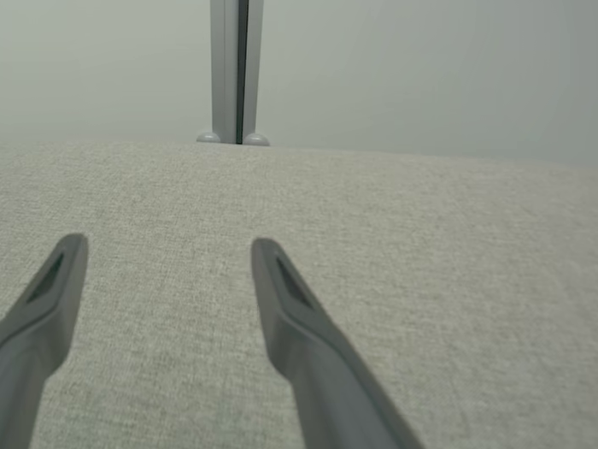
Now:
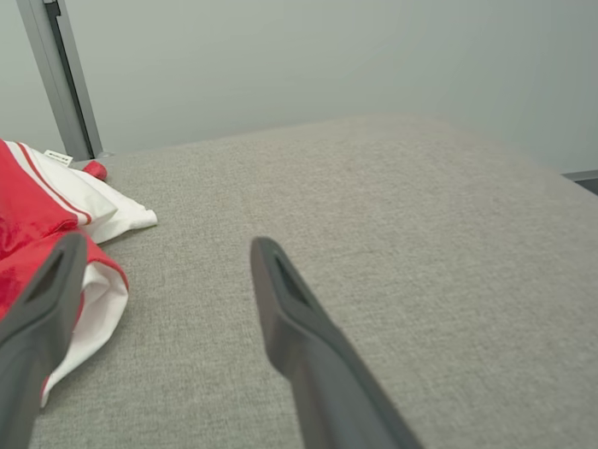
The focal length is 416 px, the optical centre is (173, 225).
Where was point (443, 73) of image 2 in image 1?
out of view
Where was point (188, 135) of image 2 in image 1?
[366, 135]
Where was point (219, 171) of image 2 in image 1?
[499, 219]
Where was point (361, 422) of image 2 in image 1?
on the gripper
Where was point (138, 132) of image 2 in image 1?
[305, 118]
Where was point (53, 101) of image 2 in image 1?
[216, 61]
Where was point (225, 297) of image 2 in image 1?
out of view
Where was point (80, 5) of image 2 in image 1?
out of view
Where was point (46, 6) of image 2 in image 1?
out of view
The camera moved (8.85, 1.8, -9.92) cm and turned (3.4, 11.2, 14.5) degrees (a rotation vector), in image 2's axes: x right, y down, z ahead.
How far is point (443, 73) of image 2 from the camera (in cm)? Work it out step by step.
Same point in image 1: out of view, so can't triangulate
Estimated depth: about 65.4 cm
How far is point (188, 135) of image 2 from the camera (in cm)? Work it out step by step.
Same point in image 1: (366, 135)
Lens distortion: small
Corrected for the turn = (366, 135) rotated by (-3.4, -11.2, -14.5) degrees = (250, 133)
Shift in x = 250 - 188 = 62 px
Pixels from centre = 250 - 173 = 77 px
Depth = (focal length * move right - pixels from centre * move ahead) / shift = (416 * 8.85 - 77 * (-9.92)) / 62 = (3681.6 - (-763.84)) / 62 = 4445.44 / 62 = 71.7 cm
